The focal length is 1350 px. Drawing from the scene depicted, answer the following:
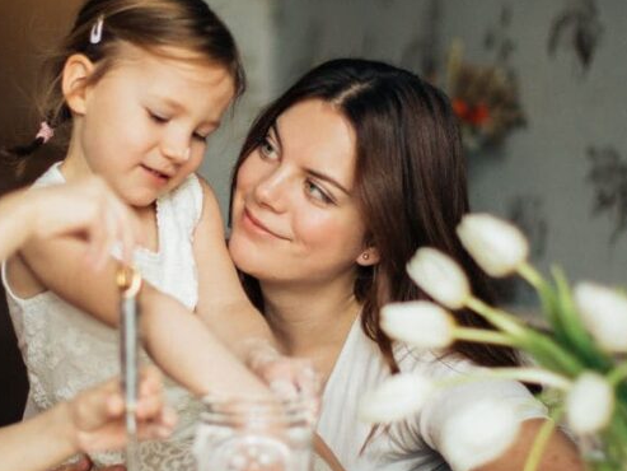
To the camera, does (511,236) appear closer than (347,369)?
Yes

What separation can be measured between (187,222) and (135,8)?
1.04 feet

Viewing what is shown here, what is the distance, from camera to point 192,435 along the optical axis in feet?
5.47

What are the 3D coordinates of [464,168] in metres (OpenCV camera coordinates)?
(0.23, -0.10, 2.10)

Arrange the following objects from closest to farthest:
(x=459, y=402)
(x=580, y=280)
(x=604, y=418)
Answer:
(x=604, y=418) < (x=459, y=402) < (x=580, y=280)

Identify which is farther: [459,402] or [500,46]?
[500,46]

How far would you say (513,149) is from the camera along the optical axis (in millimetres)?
3504

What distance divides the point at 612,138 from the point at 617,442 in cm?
225

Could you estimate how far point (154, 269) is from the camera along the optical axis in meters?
1.86

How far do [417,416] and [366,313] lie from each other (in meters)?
0.24

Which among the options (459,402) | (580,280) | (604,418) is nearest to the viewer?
(604,418)

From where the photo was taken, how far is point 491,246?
1.06 metres

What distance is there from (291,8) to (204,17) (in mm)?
2491

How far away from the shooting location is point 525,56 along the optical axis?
11.4 ft

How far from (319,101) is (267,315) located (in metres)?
0.35

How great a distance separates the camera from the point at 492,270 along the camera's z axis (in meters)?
1.09

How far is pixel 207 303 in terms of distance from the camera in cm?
191

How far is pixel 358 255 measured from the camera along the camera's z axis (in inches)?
80.6

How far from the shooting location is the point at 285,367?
1.56 metres

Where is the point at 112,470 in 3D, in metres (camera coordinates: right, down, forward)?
(-0.24, 0.29, 1.63)

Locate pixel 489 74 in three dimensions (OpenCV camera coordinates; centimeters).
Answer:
(45, -41, 352)

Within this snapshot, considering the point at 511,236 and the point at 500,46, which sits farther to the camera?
the point at 500,46

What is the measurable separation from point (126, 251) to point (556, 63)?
236cm
